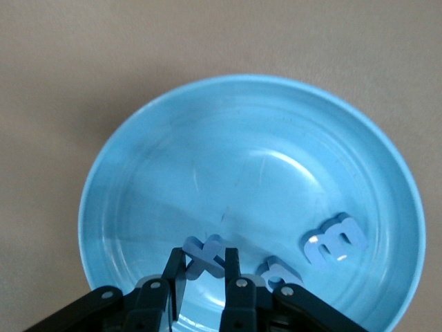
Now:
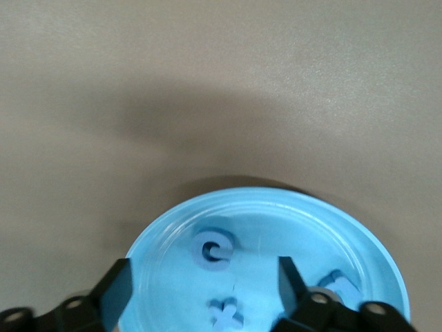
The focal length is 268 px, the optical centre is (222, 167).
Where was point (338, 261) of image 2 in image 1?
[346, 203]
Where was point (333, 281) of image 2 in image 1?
[340, 222]
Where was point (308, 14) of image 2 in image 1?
out of view
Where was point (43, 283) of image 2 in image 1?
out of view
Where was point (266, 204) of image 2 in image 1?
[282, 116]
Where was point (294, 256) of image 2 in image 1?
[299, 189]
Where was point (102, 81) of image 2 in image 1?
out of view
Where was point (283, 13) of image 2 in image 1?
out of view
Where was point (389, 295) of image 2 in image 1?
[400, 244]
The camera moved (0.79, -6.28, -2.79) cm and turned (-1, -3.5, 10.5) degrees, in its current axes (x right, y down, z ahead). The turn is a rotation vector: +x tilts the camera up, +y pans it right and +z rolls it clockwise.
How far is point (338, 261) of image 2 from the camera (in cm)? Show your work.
Same point in image 1: (346, 203)
Lens distortion: small
With the camera's turn undone = (346, 203) rotated by (1, 3.5, -10.5) degrees = (370, 174)
Shift in y = 174 - 261 = -87 px
Pixels from centre = 174 - 167 = 7 px
Depth = (focal length × move down - pixels from centre × move ahead) / shift = (268 × (-6.28) - 7 × (-2.79)) / (-87) = (-1683.04 - (-19.53)) / (-87) = -1663.51 / (-87) = 19.1 cm
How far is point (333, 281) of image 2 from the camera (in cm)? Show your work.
Same point in image 1: (340, 222)
Lens distortion: small
With the camera's turn undone = (340, 222) rotated by (1, 3.5, -10.5) degrees = (368, 194)
Shift in y = 194 - 281 = -87 px
Pixels from centre = 194 - 167 = 27 px
Depth = (focal length × move down - pixels from centre × move ahead) / shift = (268 × (-6.28) - 27 × (-2.79)) / (-87) = (-1683.04 - (-75.33)) / (-87) = -1607.71 / (-87) = 18.5 cm
